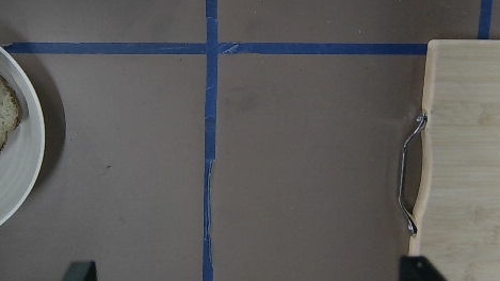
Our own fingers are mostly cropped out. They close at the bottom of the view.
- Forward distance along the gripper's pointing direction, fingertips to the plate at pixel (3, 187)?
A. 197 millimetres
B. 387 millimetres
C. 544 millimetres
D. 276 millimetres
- D
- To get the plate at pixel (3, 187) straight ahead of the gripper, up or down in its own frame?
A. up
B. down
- B
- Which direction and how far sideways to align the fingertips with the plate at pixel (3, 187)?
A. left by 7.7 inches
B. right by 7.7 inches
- A
